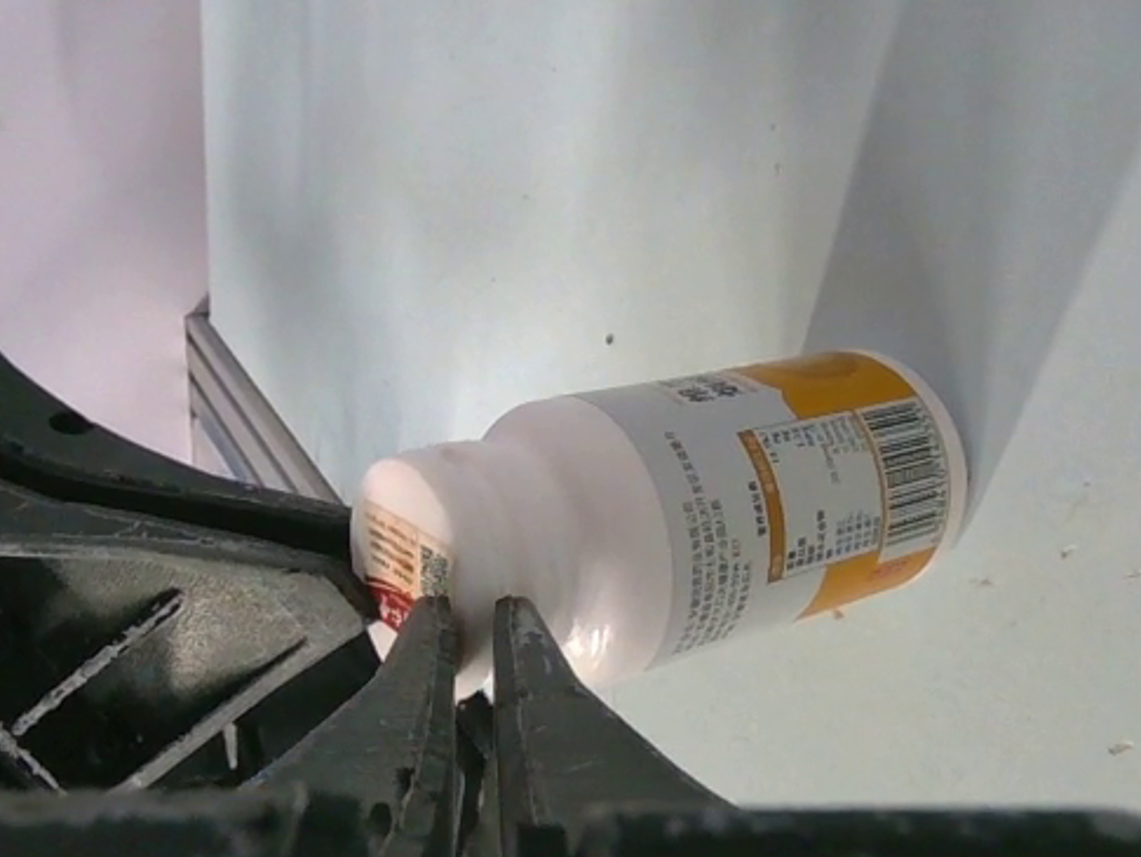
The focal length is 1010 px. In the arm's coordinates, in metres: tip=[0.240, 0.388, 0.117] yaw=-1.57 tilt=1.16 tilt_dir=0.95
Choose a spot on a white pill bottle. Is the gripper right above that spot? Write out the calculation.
White pill bottle: at (693, 508)
Where the gripper would land: (570, 595)
Offset right in the picture ≈ 0.005 m
Offset up in the picture ≈ 0.013 m
Picture right, in the arm's axes = (cos(yaw), sin(yaw)) = (cos(-1.57), sin(-1.57)) = (0.001, -1.000)
Picture up, in the arm's axes = (-sin(yaw), cos(yaw)) = (1.000, 0.001)
Move = offset right × picture right + offset up × picture up = 0.005 × (0.001, -1.000) + 0.013 × (1.000, 0.001) = (0.013, -0.005) m
New position = tip + move = (0.240, 0.388) + (0.013, -0.005) = (0.253, 0.383) m
Length of the move = √(0.013² + (-0.005)²) = 0.014 m
Lined up (within 0.02 m)? 0.014 < 0.02, so yes
